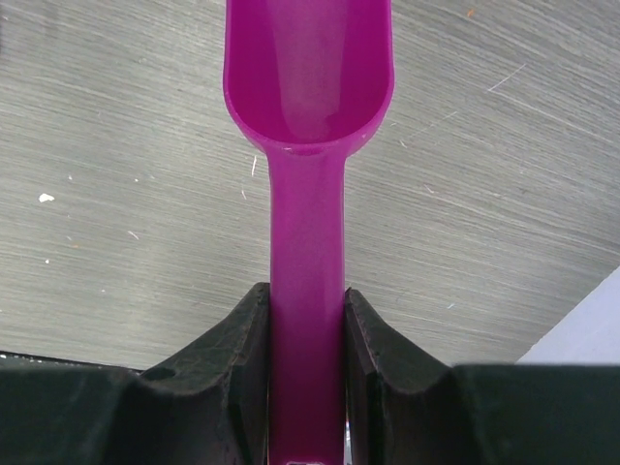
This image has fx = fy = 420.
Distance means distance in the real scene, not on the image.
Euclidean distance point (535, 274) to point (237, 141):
12 inches
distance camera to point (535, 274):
16 inches
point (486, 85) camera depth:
11 inches
